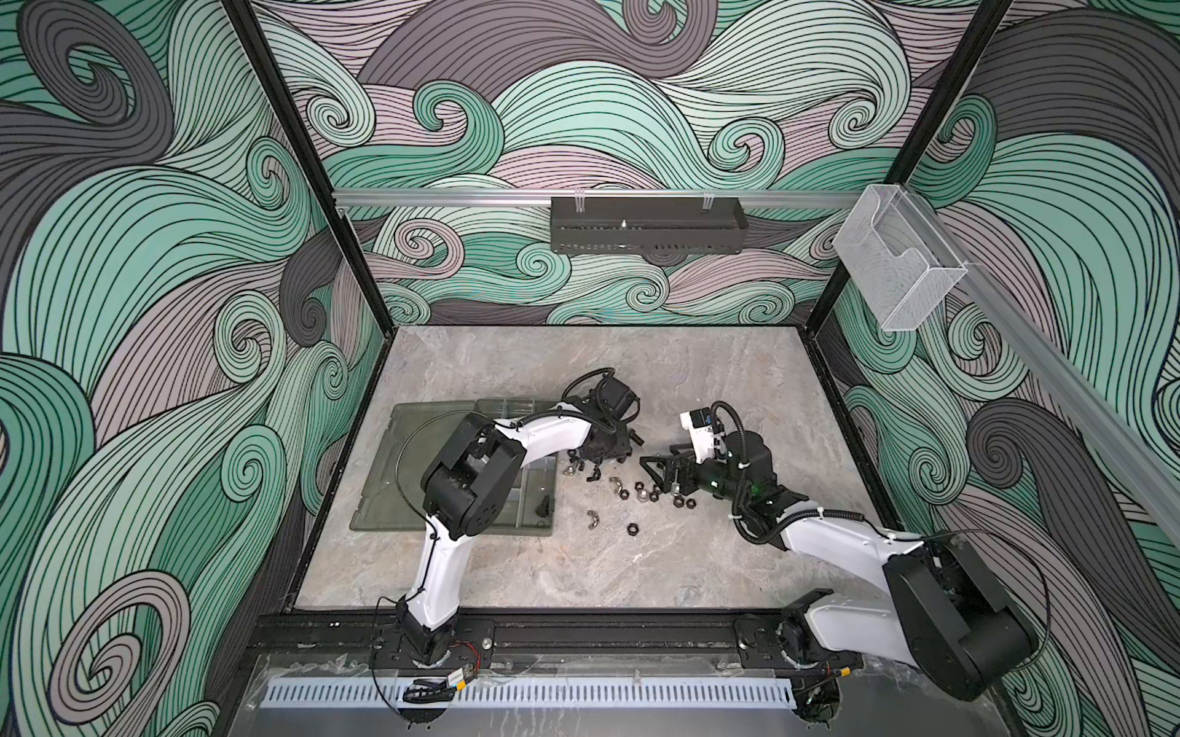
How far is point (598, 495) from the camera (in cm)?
92.6
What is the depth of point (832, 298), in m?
1.171
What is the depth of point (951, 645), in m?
0.408
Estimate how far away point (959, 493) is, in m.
0.805
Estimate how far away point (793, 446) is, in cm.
100.0
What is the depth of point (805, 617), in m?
0.640
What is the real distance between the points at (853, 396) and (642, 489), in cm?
60.7
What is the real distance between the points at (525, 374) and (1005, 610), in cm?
91.7
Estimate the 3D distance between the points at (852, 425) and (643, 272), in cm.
63.9
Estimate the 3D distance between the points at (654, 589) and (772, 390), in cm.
56.5
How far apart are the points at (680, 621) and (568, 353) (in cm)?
65.7
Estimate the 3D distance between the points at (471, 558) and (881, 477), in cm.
90.2
